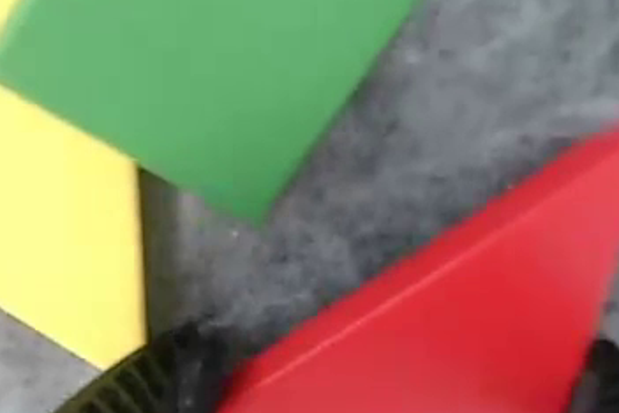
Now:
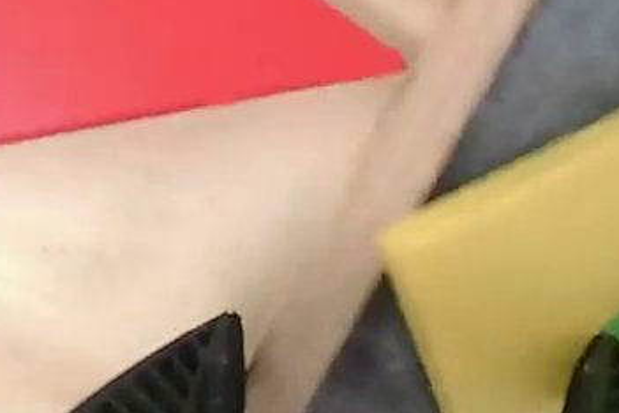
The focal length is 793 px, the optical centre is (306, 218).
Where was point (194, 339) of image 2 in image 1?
on the gripper
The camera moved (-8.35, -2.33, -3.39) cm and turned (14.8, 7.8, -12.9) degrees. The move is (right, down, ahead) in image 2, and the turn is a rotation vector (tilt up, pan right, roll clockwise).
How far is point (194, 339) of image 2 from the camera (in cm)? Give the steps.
Match in image 1: it moves with the camera, so can't triangulate
Depth ≈ 11.3 cm
